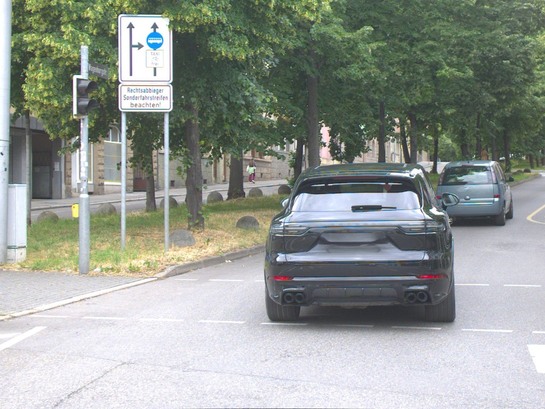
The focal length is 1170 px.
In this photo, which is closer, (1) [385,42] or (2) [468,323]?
(2) [468,323]

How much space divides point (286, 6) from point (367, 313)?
10.3 meters

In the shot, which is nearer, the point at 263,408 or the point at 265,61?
the point at 263,408

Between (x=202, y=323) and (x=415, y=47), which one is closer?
(x=202, y=323)

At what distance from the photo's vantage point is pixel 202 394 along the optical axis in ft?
27.9

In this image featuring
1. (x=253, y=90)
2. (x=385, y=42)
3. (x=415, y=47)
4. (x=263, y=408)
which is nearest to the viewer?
(x=263, y=408)

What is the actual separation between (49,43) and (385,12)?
1072 centimetres

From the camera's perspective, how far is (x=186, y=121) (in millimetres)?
21820

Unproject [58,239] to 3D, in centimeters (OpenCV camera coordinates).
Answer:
(-390, 63, 2122)

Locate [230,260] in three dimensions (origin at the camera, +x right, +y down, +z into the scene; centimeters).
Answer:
(-70, 94, 1958)

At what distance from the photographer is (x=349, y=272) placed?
1114cm

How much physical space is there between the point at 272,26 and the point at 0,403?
13751 millimetres

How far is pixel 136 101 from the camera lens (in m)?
19.3

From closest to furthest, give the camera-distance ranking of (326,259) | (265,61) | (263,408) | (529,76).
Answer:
(263,408)
(326,259)
(265,61)
(529,76)

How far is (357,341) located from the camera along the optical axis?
11.1 metres

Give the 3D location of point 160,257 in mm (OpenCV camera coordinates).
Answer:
(-1804, 849, 18819)

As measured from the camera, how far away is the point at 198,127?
22.0 meters

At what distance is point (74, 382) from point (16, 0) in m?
10.8

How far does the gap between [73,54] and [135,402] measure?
12136 mm

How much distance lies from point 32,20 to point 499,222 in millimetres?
13786

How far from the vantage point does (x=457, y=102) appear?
1652 inches

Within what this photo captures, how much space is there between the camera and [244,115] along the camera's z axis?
2370cm

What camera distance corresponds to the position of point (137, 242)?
20.5 metres
